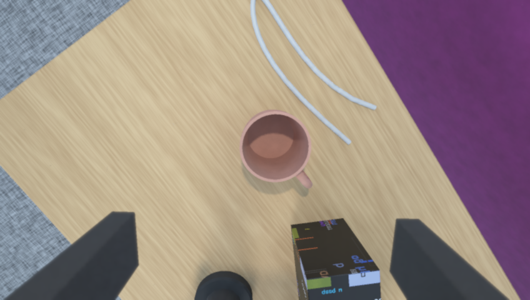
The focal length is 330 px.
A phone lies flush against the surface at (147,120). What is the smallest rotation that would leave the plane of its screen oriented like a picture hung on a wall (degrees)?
About 90°.
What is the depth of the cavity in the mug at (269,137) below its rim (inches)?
About 3.6 inches.
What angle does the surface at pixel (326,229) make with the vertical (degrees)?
About 0°.
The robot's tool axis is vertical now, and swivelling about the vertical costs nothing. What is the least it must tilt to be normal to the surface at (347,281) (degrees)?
About 0°.
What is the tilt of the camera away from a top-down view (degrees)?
About 11°.
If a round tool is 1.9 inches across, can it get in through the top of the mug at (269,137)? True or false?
True.
